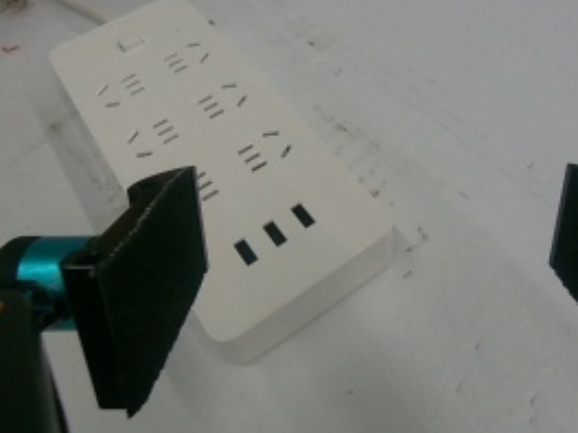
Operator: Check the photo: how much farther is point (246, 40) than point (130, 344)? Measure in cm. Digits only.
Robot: 23.3
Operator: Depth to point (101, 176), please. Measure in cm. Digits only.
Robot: 27.0
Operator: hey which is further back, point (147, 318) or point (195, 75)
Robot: point (195, 75)
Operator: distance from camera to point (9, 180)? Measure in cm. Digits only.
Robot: 27.9
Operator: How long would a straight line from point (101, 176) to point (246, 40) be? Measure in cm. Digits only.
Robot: 12.6
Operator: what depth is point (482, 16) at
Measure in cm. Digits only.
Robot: 29.3
